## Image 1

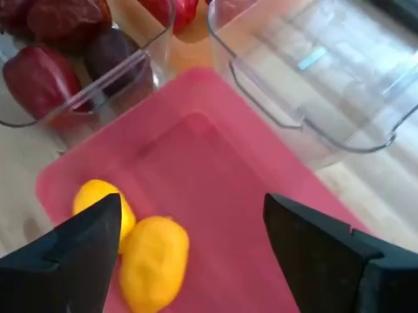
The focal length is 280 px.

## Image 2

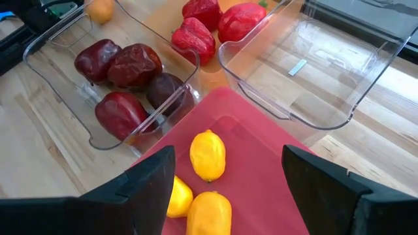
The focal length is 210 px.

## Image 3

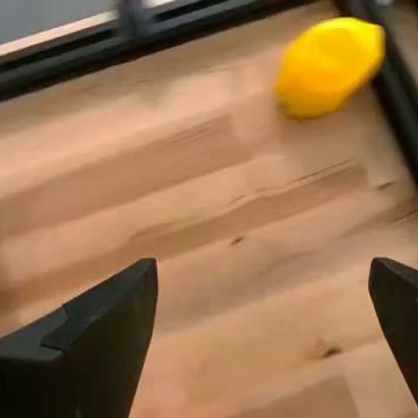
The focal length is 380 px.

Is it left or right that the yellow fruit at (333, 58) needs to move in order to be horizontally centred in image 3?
left

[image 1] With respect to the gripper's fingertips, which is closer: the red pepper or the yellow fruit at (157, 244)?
the yellow fruit

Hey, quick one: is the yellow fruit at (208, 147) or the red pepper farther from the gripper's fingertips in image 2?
the red pepper

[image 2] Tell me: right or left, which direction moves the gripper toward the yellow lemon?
left

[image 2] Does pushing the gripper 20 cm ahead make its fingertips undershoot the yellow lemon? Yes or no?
no

